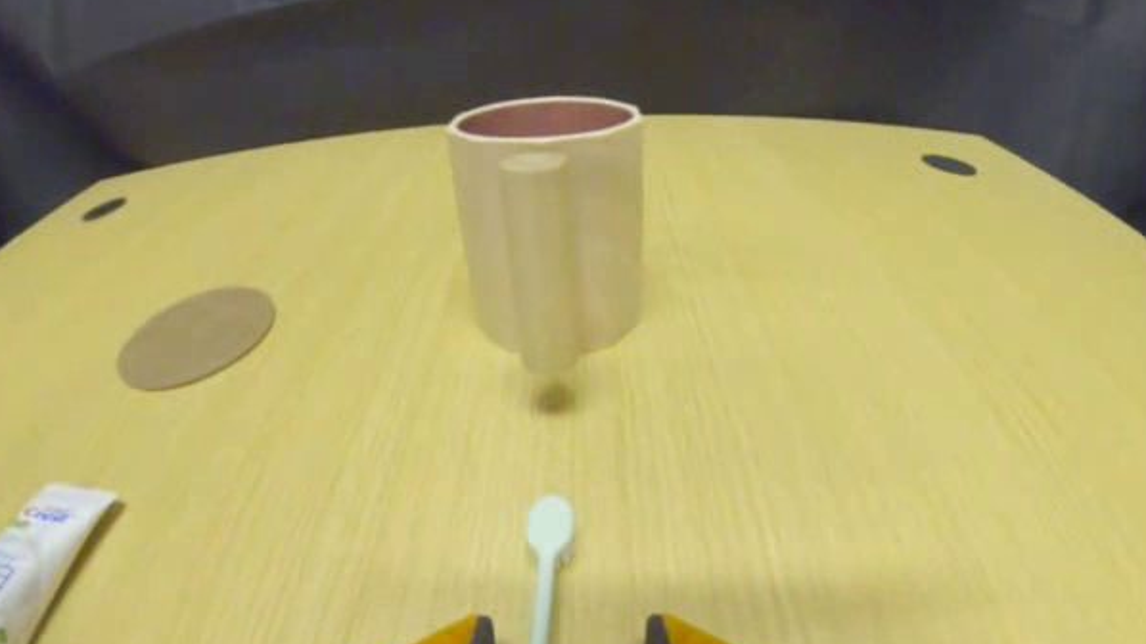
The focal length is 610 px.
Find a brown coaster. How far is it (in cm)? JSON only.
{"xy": [206, 330], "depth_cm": 27.2}
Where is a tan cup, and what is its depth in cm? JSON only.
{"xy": [547, 154], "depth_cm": 18.4}
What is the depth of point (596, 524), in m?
0.179
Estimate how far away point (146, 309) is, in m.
0.296
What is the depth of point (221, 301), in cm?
29.6
